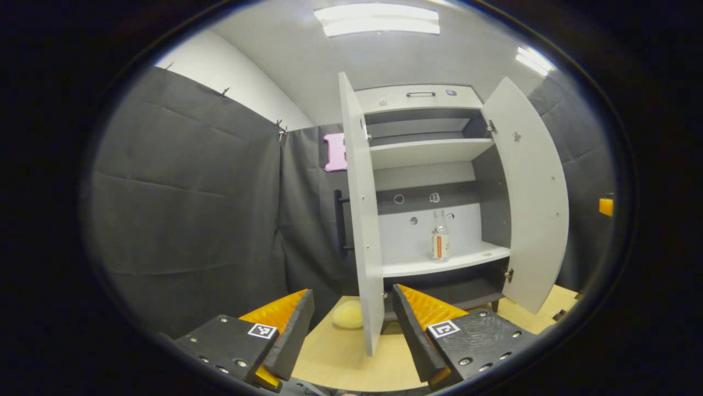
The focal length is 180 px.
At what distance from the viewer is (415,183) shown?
30.88 inches

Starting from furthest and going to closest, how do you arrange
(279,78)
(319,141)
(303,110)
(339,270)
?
(303,110) > (279,78) > (319,141) > (339,270)

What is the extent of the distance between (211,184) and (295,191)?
60.2 centimetres

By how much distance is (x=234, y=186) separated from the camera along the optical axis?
2.653 ft

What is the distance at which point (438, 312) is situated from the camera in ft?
0.297

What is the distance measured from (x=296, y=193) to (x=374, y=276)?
3.145 feet

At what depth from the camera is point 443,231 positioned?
547mm

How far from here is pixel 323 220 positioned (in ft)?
3.624

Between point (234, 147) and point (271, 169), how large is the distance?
357 mm

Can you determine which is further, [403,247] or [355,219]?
[403,247]

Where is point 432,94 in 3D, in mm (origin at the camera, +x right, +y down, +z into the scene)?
(319, -472, 515)

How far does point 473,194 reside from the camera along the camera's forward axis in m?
0.708

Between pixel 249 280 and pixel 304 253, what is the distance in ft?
1.412

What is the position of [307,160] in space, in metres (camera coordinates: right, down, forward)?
(-0.316, -0.329, 1.223)

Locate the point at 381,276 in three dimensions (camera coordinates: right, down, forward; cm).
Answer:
(9.0, 25.6, 47.4)

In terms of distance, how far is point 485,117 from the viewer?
0.455 metres

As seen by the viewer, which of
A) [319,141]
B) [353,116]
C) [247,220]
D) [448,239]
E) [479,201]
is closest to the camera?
[353,116]

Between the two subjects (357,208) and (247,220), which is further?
(247,220)

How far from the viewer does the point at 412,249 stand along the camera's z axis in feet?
2.509

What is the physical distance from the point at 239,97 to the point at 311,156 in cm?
106.5

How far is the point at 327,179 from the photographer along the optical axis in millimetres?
1168

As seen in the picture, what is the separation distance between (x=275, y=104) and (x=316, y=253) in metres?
2.031
